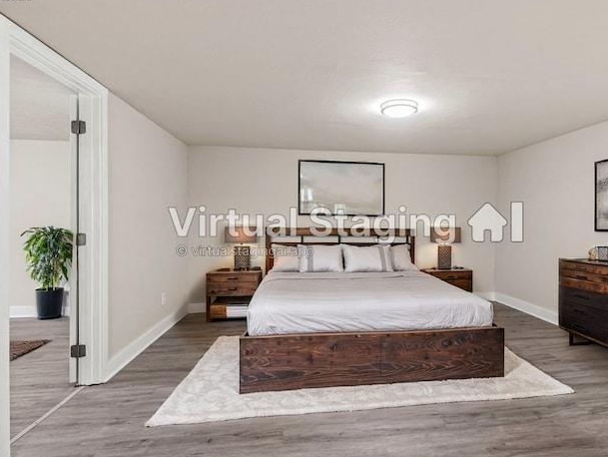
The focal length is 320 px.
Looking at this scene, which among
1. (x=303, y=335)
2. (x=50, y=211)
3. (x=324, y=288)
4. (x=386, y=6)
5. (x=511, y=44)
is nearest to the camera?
(x=386, y=6)

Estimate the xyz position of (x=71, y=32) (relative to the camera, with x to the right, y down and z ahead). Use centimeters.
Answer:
(-136, -114, 187)

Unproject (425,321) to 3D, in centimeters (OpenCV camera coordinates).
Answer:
(101, 77, 266)

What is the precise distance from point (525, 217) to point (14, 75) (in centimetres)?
604

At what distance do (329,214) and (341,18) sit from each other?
340cm

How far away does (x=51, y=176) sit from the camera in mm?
4621

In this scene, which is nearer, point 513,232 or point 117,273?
point 117,273

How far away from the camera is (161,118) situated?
3.47m

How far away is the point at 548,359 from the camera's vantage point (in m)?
3.05

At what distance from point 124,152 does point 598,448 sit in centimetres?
407

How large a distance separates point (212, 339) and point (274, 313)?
58.6 inches

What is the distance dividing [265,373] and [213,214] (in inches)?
114

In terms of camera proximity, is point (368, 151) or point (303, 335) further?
point (368, 151)

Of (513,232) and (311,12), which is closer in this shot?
(311,12)

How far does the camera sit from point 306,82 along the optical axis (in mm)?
2517

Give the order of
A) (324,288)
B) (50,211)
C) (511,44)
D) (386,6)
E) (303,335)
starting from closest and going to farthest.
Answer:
(386,6), (511,44), (303,335), (324,288), (50,211)

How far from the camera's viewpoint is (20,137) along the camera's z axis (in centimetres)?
442

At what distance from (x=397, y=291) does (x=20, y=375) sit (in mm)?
3339

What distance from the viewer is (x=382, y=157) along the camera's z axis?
16.8 ft

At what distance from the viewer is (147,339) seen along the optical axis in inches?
135

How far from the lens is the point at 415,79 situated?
2444 mm

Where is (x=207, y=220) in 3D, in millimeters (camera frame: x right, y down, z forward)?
(-1448, -127, 4811)

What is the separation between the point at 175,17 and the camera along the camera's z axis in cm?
170
